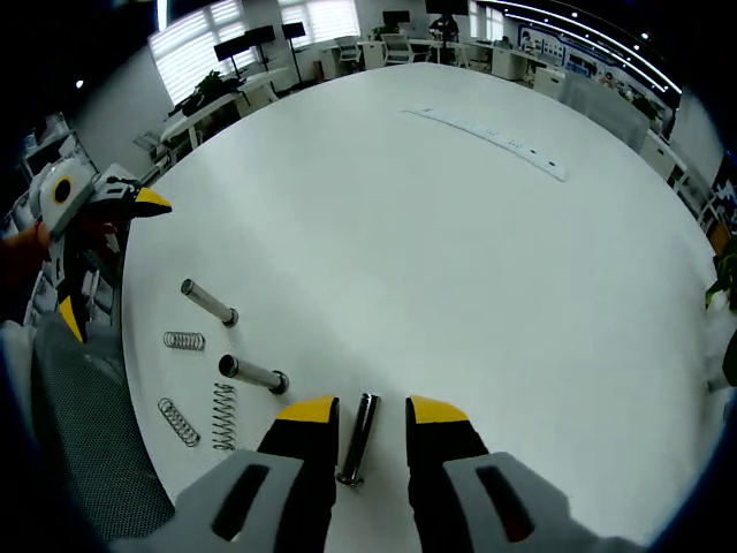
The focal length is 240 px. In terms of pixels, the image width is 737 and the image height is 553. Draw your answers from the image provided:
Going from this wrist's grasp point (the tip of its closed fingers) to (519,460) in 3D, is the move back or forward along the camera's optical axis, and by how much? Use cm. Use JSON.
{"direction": "back", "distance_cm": 1.9}

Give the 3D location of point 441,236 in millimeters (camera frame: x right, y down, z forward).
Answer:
(59, -42, 200)

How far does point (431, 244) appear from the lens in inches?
7.78

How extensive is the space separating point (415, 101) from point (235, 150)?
0.377 meters

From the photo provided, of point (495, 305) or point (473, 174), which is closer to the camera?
point (495, 305)

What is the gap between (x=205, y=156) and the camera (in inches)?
16.21

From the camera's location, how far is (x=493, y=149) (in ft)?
0.887

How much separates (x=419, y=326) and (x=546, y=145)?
1.262 ft

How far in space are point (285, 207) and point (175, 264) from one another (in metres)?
0.167

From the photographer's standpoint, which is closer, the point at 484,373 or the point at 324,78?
the point at 484,373

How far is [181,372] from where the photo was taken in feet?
0.534

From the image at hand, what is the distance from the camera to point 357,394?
14.6cm

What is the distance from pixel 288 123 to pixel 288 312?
429mm

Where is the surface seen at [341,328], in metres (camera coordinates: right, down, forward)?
(-0.022, 0.031, 0.170)

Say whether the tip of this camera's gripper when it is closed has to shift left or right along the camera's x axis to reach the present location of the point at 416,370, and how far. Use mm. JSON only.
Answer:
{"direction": "right", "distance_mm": 24}

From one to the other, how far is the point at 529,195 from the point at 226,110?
3394mm

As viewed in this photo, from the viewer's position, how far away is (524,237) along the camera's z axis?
19.1 centimetres

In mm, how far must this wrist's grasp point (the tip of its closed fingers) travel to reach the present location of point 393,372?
27

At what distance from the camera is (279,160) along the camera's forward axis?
311 mm

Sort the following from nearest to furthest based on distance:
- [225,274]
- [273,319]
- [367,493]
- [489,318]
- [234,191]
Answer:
[367,493] < [489,318] < [273,319] < [225,274] < [234,191]

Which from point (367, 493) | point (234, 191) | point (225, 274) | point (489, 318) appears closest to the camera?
point (367, 493)

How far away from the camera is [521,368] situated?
5.44 inches

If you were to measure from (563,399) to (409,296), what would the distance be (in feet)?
0.473

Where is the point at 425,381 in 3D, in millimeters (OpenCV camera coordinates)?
(34, 62, 145)

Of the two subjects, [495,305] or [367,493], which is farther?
[495,305]

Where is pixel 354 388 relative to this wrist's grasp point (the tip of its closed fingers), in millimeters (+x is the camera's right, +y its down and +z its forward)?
(-16, 6, 22)

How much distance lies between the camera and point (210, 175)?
341mm
